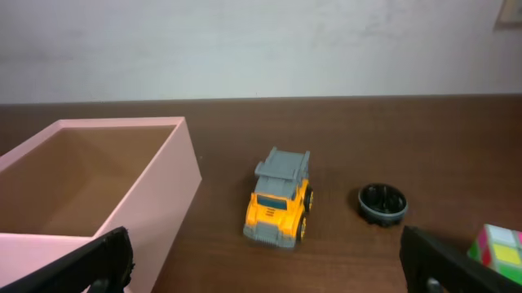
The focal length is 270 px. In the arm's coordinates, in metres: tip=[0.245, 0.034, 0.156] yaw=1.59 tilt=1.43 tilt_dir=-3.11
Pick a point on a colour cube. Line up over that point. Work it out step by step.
Colour cube: pixel (499, 248)
Spot straight below the gripper: below the picture
Gap right in the picture ~ 0.176 m
Gap up in the picture ~ 0.068 m
Picture right, in the arm's axes = (cos(yaw), sin(yaw)) = (cos(1.59), sin(1.59)) = (-0.019, 1.000)
Picture up, in the arm's axes = (-sin(yaw), cos(yaw)) = (-1.000, -0.019)
Move = gap right * picture right + gap up * picture up = 0.176 * (-0.019, 1.000) + 0.068 * (-1.000, -0.019) = (-0.071, 0.175) m
New position = tip + move = (0.245, 0.034) + (-0.071, 0.175) = (0.174, 0.209) m
Length of the move = sqrt((-0.071)**2 + 0.175**2) = 0.189 m
Lined up before the move (within 0.02 m)? 0.189 >= 0.02, so no
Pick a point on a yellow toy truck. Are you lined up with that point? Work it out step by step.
Yellow toy truck: pixel (280, 197)
Spot straight below the gripper: below the picture
Gap right in the picture ~ 0.012 m
Gap up in the picture ~ 0.133 m
Picture right, in the arm's axes = (cos(yaw), sin(yaw)) = (cos(1.59), sin(1.59)) = (-0.019, 1.000)
Picture up, in the arm's axes = (-sin(yaw), cos(yaw)) = (-1.000, -0.019)
Move = gap right * picture right + gap up * picture up = 0.012 * (-0.019, 1.000) + 0.133 * (-1.000, -0.019) = (-0.133, 0.009) m
New position = tip + move = (0.245, 0.034) + (-0.133, 0.009) = (0.112, 0.043) m
Length of the move = sqrt((-0.133)**2 + 0.009**2) = 0.133 m
Lined up (within 0.02 m)? 0.133 >= 0.02, so no
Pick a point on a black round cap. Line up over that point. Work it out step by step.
Black round cap: pixel (382, 203)
Spot straight below the gripper: below the picture
Gap right in the picture ~ 0.128 m
Gap up in the picture ~ 0.156 m
Picture right, in the arm's axes = (cos(yaw), sin(yaw)) = (cos(1.59), sin(1.59)) = (-0.019, 1.000)
Picture up, in the arm's axes = (-sin(yaw), cos(yaw)) = (-1.000, -0.019)
Move = gap right * picture right + gap up * picture up = 0.128 * (-0.019, 1.000) + 0.156 * (-1.000, -0.019) = (-0.158, 0.125) m
New position = tip + move = (0.245, 0.034) + (-0.158, 0.125) = (0.087, 0.159) m
Length of the move = sqrt((-0.158)**2 + 0.125**2) = 0.201 m
Lined up before the move (within 0.02 m)? 0.201 >= 0.02, so no
